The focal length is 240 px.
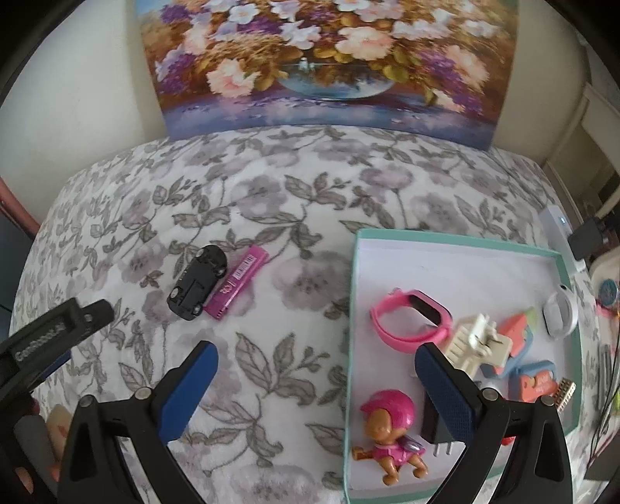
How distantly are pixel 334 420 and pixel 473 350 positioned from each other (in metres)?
0.119

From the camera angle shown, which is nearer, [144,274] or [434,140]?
[144,274]

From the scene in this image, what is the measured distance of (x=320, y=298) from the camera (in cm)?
21.1

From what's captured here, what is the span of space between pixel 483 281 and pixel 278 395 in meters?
0.231

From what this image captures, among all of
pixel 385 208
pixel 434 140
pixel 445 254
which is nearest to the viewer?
pixel 445 254

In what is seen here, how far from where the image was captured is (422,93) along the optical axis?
25.6 cm

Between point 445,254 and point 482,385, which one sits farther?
point 445,254

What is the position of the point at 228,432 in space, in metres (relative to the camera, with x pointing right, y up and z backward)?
(-0.075, -0.138, -0.162)

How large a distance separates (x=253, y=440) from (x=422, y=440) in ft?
0.472

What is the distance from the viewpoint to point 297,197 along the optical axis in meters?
0.260

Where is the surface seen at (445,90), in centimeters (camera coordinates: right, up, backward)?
(20.0, 27.8, -24.0)

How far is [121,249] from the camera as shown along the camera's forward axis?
0.813 feet

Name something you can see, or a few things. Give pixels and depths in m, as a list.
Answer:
- floral blanket (294, 217): 0.249 m
- teal tray (350, 349): 0.162 m

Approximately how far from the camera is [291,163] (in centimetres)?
28.6

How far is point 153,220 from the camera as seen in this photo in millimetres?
263

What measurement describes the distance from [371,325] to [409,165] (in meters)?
0.219

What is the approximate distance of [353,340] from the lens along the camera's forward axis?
167 mm

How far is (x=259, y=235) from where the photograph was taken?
9.47 inches
